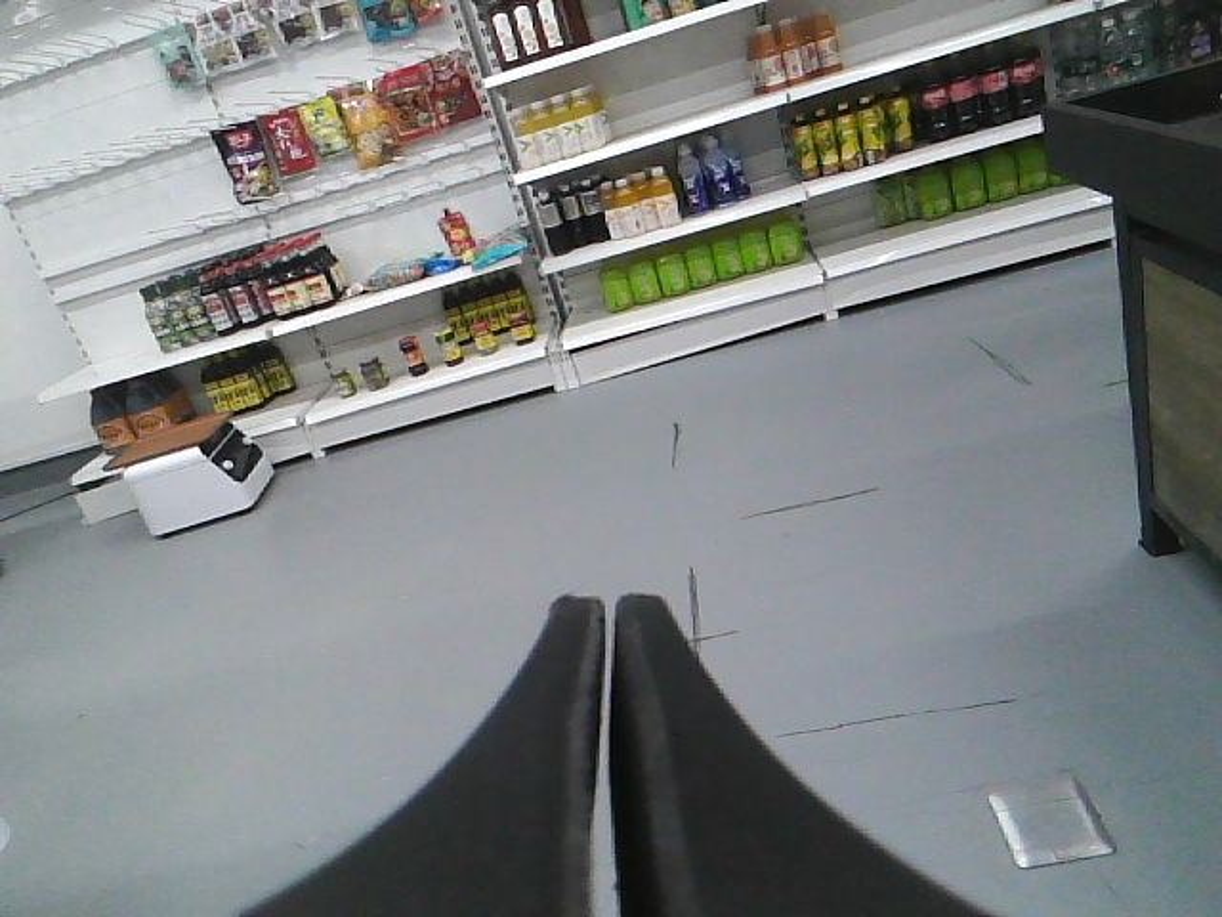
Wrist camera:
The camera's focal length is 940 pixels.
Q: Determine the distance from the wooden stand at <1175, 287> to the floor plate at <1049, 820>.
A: roughly 0.72 meters
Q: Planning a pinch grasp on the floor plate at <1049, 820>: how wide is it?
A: Approximately 0.12 meters.
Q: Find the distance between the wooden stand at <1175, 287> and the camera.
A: Its depth is about 1.28 meters.
